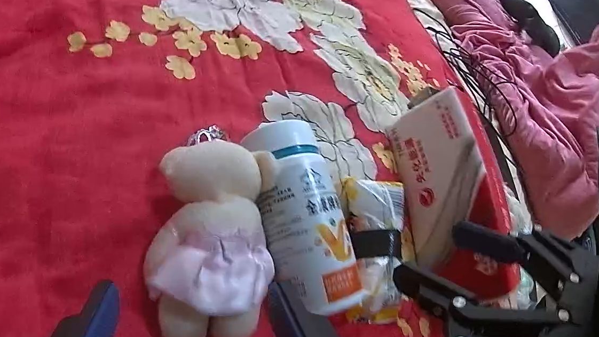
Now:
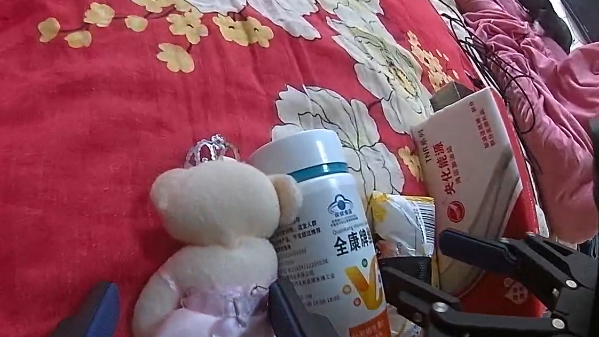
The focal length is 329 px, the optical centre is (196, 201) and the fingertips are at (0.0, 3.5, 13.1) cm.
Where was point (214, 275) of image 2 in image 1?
[207, 222]
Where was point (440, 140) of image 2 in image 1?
[410, 136]
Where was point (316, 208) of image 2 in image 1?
[290, 178]
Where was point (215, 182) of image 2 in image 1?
[209, 155]
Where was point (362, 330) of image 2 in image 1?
[333, 276]
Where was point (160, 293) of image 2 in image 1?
[166, 239]
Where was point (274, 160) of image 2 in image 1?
[258, 143]
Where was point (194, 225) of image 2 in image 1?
[192, 186]
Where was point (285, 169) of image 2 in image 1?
[266, 148]
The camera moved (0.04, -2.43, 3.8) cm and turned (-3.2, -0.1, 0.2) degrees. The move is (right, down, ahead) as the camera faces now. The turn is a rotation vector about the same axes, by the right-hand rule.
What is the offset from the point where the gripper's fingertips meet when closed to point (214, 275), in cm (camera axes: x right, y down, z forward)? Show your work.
Match in image 1: (207, 222)
Lens distortion: small
With the camera's turn undone = (207, 222) rotated by (3.2, 0.1, -0.2) degrees = (208, 204)
Disparity in y = 204 − 275 = -71 px
Pixels from centre = 204 − 201 = 3 px
Depth = (focal length × move down − pixels from centre × move ahead) ÷ disparity = (329 × (-2.43) − 3 × 3.8) ÷ (-71) = (-799.47 − 11.4) ÷ (-71) = -810.87 ÷ (-71) = 11.4 cm
Right of the camera = (x − centre x) × depth ÷ focal length = (214 − 196) × 11.4 ÷ 329 = 0.6 cm
Down from the camera = (y − centre y) × depth ÷ focal length = (275 − 201) × 11.4 ÷ 329 = 2.6 cm
Offset = (right, down, depth) − fingertips = (0.6, 2.6, 11.4) − (0.0, 3.5, 13.1) = (0.6, -0.9, -1.7) cm
Between the fingers? maybe
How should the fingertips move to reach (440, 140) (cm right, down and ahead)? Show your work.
Match in image 1: (410, 136)
Lens distortion: too large to triangulate
Depth ≈ 20.0 cm
Right of the camera ≈ 18.9 cm
Down from the camera ≈ -4.7 cm
Offset = (right, down, depth) − fingertips = (18.9, -4.7, 20.0) − (0.0, 3.5, 13.1) = (18.9, -8.2, 6.9) cm
Between the fingers? no
